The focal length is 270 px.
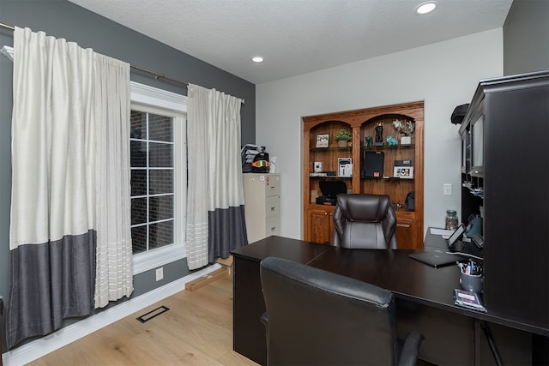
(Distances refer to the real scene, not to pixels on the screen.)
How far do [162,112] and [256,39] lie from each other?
129 cm

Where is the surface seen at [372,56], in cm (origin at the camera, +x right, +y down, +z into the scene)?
(117, -152, 321)

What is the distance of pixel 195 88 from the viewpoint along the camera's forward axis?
310 cm

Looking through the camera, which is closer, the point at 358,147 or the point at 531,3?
the point at 531,3

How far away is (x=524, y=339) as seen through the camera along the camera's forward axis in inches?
47.1

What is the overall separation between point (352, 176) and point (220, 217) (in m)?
1.78

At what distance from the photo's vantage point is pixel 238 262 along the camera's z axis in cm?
184

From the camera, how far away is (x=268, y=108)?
13.6ft

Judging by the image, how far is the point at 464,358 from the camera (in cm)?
132

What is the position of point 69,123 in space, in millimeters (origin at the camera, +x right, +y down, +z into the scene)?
(-1568, -460, 2061)

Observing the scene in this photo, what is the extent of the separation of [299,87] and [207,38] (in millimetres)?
1505

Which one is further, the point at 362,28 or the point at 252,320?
the point at 362,28

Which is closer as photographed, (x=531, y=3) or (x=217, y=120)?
(x=531, y=3)

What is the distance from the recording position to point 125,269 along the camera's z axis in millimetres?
2449

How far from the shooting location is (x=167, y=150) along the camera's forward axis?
3.13 m

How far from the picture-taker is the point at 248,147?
3.89 metres

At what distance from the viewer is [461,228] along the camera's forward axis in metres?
2.00

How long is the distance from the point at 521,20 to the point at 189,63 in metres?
3.11

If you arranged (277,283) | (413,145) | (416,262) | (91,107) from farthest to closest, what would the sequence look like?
(413,145), (91,107), (416,262), (277,283)

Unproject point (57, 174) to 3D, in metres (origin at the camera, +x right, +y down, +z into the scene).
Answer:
(-1.59, -0.06, 1.98)

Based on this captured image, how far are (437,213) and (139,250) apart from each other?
3.24 metres

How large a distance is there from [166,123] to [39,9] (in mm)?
1373

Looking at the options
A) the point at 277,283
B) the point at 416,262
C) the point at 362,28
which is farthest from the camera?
the point at 362,28
